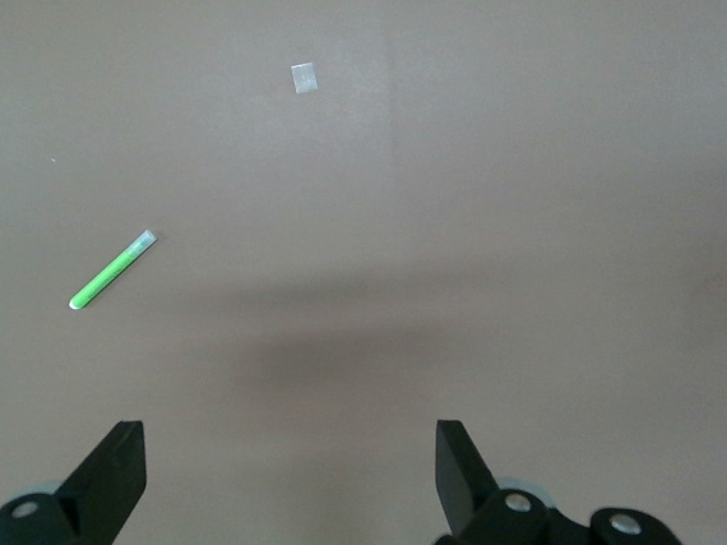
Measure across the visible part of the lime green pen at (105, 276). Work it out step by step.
Physical size ≈ 13.5 cm
Opposite edges: (71, 308), (152, 234)
Size in the image = sqrt((152 - 71)^2 + (308 - 234)^2) = 110 px
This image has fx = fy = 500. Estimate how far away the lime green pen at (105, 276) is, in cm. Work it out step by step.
Depth = focal length * physical size / size in the image = 500 * 13.5 / 110 = 61.4 cm
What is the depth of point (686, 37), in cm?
52.6
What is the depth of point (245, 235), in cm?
57.3
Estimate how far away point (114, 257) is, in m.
0.582
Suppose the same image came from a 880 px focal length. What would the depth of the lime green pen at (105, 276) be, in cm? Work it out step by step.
Depth = focal length * physical size / size in the image = 880 * 13.5 / 110 = 108.0 cm
